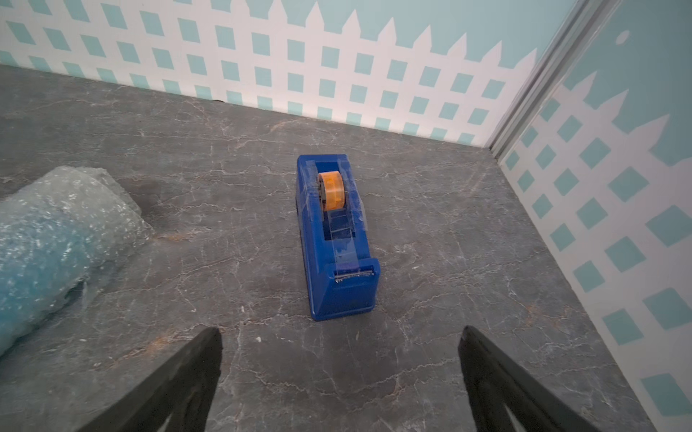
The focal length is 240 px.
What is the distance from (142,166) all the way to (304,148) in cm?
21.9

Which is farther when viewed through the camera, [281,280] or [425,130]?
[425,130]

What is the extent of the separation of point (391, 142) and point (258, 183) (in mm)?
249

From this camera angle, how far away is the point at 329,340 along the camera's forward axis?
215mm

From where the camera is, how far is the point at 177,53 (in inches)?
17.18

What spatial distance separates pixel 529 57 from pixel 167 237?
0.589 metres

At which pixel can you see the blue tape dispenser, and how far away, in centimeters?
(337,239), 21.7 centimeters

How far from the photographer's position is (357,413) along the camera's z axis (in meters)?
0.184

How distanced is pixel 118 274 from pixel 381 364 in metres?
0.252

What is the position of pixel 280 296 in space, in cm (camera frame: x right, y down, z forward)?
(-5.8, 7.9, 23.3)

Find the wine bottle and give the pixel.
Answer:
[30,247]

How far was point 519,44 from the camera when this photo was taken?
396mm

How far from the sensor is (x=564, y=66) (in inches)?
15.23

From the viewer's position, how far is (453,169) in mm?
420

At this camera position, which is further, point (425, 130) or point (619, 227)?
point (425, 130)

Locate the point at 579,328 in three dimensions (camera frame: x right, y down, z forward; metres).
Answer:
(0.257, 0.120, 0.259)

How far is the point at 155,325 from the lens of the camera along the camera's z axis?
0.203m

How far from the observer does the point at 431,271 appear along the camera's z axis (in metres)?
0.278

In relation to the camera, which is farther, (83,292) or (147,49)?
(147,49)
